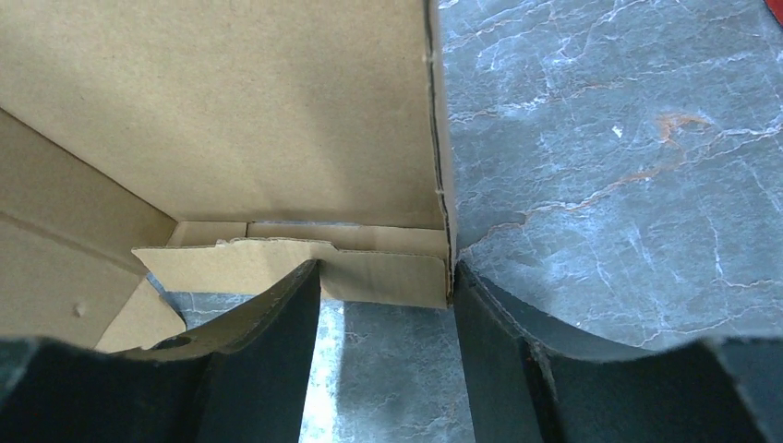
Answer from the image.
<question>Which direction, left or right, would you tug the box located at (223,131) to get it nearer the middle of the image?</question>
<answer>right</answer>
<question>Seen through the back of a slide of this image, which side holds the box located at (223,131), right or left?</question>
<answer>right</answer>
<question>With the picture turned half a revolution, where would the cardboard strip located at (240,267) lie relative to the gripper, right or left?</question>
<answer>right</answer>
